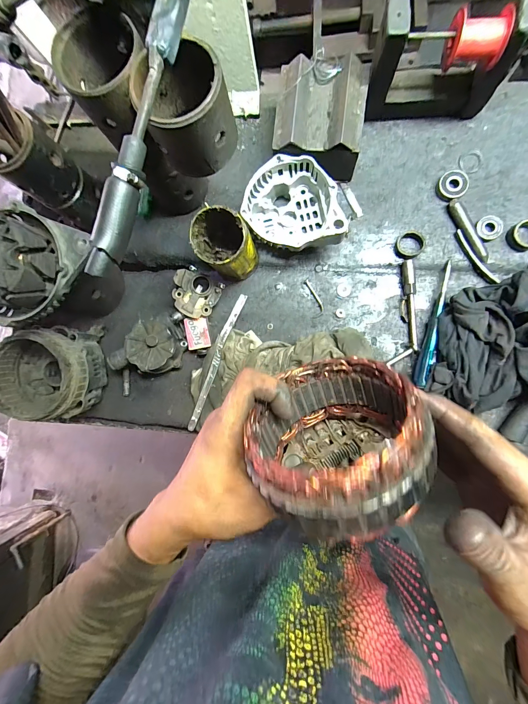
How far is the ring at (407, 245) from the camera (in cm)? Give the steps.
Edges: (394, 245), (425, 245)
Physical size ≈ 4.6 cm
Size in pixels = 425 - 394 = 31 px
Focal length ≈ 300 px
Depth = focal length * physical size / size in pixels = 300 * 4.6 / 31 = 44.5 cm
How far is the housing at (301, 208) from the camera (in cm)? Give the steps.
Edges: (239, 212), (343, 212)
Physical size ≈ 15.5 cm
Size in pixels = 343 - 239 = 104 px
Depth = focal length * physical size / size in pixels = 300 * 15.5 / 104 = 44.7 cm
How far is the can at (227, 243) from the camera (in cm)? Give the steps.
Edges: (226, 207), (226, 279)
Physical size ≈ 10.5 cm
Size in pixels = 279 - 207 = 72 px
Depth = focal length * physical size / size in pixels = 300 * 10.5 / 72 = 43.8 cm
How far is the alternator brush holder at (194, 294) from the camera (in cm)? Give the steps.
Edges: (171, 292), (222, 292)
Physical size ≈ 8.3 cm
Size in pixels = 222 - 171 = 51 px
Depth = focal length * physical size / size in pixels = 300 * 8.3 / 51 = 48.8 cm
